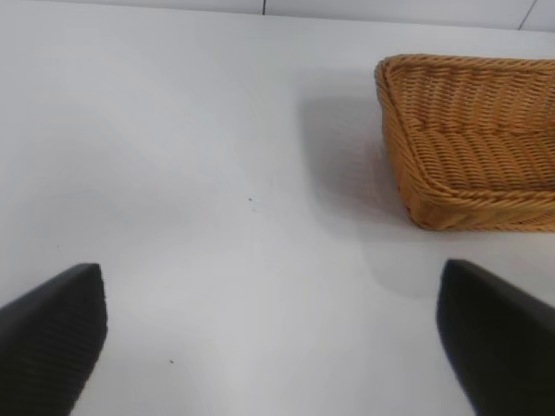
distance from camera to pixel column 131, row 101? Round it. 54 cm
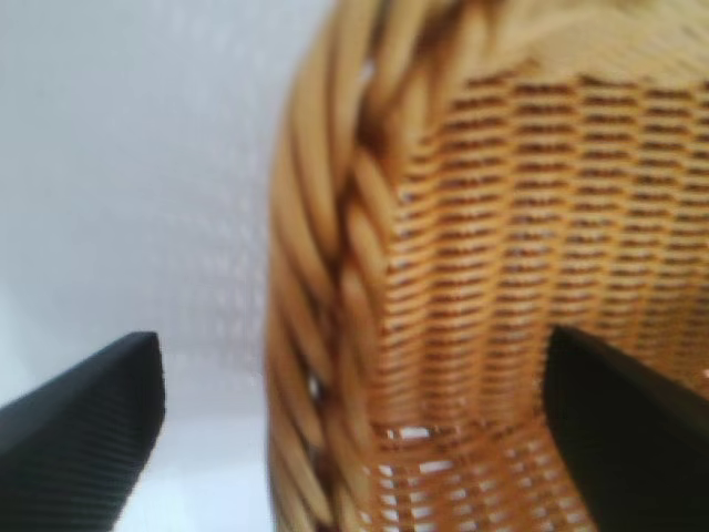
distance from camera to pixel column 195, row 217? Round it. 16 cm
